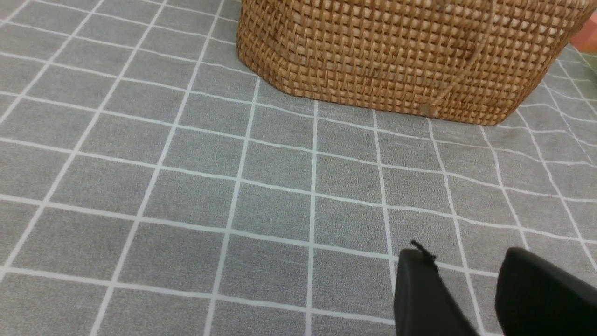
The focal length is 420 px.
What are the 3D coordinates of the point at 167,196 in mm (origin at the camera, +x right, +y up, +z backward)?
(-77, -13, -243)

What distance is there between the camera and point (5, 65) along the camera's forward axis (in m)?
0.287

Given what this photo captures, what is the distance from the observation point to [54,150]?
0.248m

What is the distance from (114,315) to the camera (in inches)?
7.58

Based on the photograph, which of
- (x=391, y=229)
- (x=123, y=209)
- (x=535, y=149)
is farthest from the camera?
(x=535, y=149)

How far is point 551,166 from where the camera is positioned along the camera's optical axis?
0.347 meters

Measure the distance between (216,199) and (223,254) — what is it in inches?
1.50

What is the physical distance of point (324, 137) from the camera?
309 mm

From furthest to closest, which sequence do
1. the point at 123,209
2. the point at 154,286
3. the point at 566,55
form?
the point at 566,55 > the point at 123,209 > the point at 154,286

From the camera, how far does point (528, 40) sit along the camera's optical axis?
306 millimetres

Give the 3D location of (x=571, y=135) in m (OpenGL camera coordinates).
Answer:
(0.247, 0.035, -0.387)

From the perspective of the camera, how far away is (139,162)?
0.840 ft

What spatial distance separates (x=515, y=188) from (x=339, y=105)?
147 mm

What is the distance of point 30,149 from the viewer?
0.245m

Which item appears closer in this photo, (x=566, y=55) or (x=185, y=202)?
(x=185, y=202)

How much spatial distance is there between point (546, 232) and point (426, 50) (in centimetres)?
15.3

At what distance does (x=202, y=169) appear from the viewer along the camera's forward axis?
0.263 m

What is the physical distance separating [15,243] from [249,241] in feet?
0.374

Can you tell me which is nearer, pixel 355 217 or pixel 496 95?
pixel 355 217

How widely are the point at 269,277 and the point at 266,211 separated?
44 mm

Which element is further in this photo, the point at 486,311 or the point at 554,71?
the point at 554,71

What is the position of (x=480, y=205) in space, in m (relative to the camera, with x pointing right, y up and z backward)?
(0.125, -0.023, -0.296)

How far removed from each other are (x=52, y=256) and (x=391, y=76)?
250 millimetres
